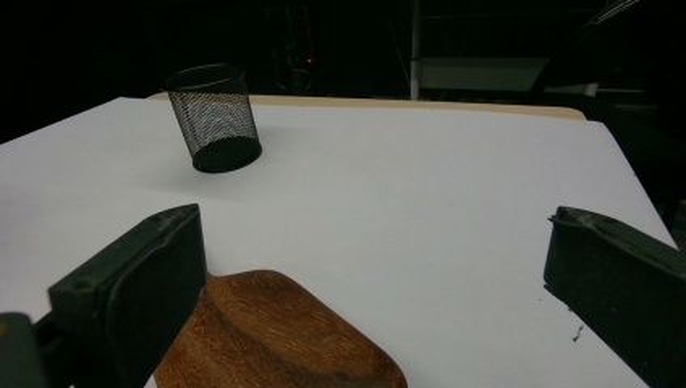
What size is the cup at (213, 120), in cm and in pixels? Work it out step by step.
Real size ≈ 12.5 cm
Endpoints: (201, 67), (225, 170)
Size in pixels = √((225 - 201)² + (170 - 67)²) = 106 px
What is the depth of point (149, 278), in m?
0.066
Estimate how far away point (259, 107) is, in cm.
55.7
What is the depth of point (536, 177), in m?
0.324
